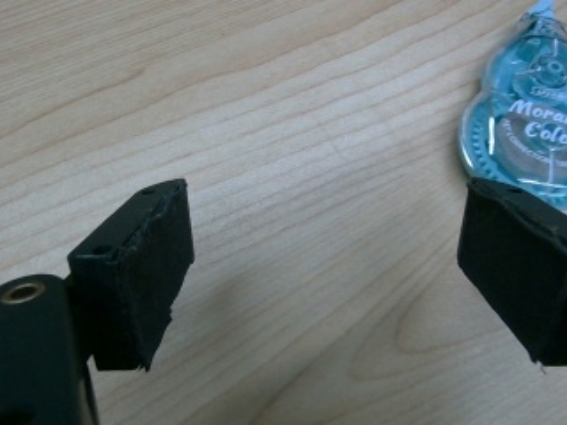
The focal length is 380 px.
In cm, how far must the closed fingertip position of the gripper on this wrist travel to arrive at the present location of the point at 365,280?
1.8

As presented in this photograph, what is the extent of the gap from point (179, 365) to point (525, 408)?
0.095 metres

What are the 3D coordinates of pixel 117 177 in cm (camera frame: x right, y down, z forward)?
(-5.5, -1.2, 13.0)

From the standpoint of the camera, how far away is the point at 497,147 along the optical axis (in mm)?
123

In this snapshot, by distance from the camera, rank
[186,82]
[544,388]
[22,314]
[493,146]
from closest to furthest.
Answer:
[22,314] < [544,388] < [493,146] < [186,82]

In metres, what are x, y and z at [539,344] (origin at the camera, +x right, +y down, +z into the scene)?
(0.050, 0.026, 0.073)

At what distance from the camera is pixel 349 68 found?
0.484 ft

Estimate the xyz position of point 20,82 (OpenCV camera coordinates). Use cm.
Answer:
(-9.8, -4.8, 14.5)

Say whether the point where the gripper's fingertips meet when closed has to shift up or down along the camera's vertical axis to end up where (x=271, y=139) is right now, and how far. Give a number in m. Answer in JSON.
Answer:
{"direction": "up", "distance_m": 0.032}

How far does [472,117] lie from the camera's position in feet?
0.425

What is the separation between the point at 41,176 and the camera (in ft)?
0.426

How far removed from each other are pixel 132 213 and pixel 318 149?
7.0cm

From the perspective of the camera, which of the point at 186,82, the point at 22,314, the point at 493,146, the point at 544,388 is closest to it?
the point at 22,314

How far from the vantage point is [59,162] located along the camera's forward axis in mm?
132

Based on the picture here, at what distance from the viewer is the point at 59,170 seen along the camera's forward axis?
0.131 meters

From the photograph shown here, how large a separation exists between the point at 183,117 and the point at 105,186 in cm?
3.6

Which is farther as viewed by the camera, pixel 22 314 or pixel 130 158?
pixel 130 158

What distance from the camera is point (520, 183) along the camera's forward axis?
12.1cm

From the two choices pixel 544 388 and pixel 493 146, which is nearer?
pixel 544 388

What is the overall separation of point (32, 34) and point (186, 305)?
5.03 inches

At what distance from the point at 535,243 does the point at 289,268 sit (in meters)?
0.066

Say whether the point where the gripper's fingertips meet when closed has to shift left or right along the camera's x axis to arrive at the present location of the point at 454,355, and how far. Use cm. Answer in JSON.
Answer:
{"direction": "right", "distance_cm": 3.3}

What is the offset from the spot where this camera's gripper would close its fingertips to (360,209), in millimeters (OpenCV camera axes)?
(10, -7, 13)

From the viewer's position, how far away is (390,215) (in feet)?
0.406

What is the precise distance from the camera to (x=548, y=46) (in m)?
0.137

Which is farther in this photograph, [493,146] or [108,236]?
[493,146]

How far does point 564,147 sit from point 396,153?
0.051 m
